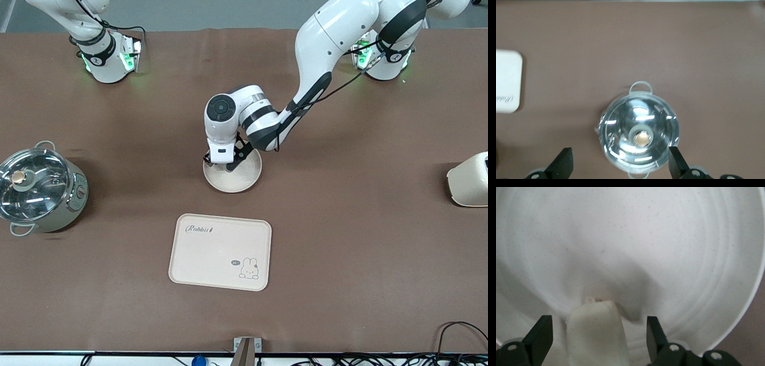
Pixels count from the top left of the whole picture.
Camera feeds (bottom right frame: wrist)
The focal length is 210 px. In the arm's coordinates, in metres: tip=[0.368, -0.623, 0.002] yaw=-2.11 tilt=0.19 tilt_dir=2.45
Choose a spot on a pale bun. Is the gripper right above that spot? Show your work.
Pale bun: pixel (598, 341)
Going straight down, the gripper lands at: (599, 332)
Error right in the picture ~ 0.002 m
Error up in the picture ~ 0.012 m, after correcting for the viewing angle (in raw pixels, the point is below the landing spot)
Picture right, in the arm's axes = (cos(yaw), sin(yaw)) = (cos(-2.11), sin(-2.11)) = (-0.513, -0.858)
Picture up, in the arm's axes = (-sin(yaw), cos(yaw)) = (0.858, -0.513)
Move = error right * picture right + error up * picture up = 0.002 * (-0.513, -0.858) + 0.012 * (0.858, -0.513) = (0.009, -0.008) m
New position = tip + move = (0.368, -0.623) + (0.009, -0.008) = (0.377, -0.631) m
Length of the move = sqrt(0.009**2 + (-0.008)**2) = 0.012 m
Lined up (within 0.02 m)? 0.012 < 0.02, so yes
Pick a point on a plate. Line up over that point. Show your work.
Plate: pixel (606, 211)
Going straight down, the gripper lands at: (599, 332)
Error right in the picture ~ 0.007 m
Error up in the picture ~ 0.091 m
Picture right, in the arm's axes = (cos(yaw), sin(yaw)) = (cos(-2.11), sin(-2.11)) = (-0.513, -0.858)
Picture up, in the arm's axes = (-sin(yaw), cos(yaw)) = (0.858, -0.513)
Move = error right * picture right + error up * picture up = 0.007 * (-0.513, -0.858) + 0.091 * (0.858, -0.513) = (0.074, -0.053) m
New position = tip + move = (0.368, -0.623) + (0.074, -0.053) = (0.442, -0.676) m
Length of the move = sqrt(0.074**2 + (-0.053)**2) = 0.091 m
Already lined up (within 0.02 m)? 0.091 >= 0.02, so no
